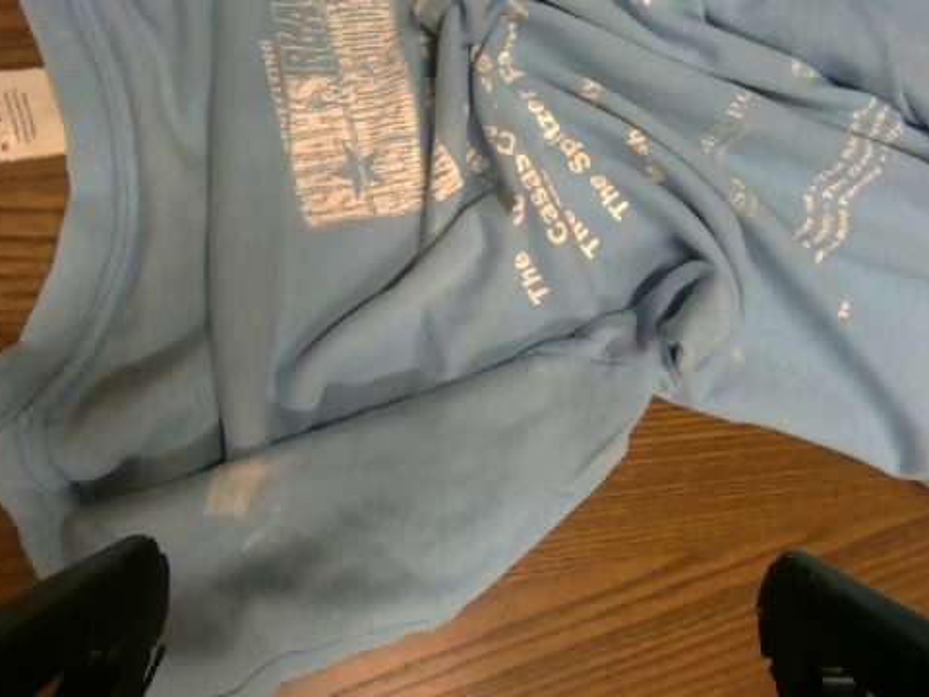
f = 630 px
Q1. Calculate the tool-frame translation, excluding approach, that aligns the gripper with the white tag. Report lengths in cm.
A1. 14.2 cm left / 5.9 cm up

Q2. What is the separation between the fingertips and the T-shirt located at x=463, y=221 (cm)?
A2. ~16.5 cm

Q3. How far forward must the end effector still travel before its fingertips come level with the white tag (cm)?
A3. ~13.8 cm

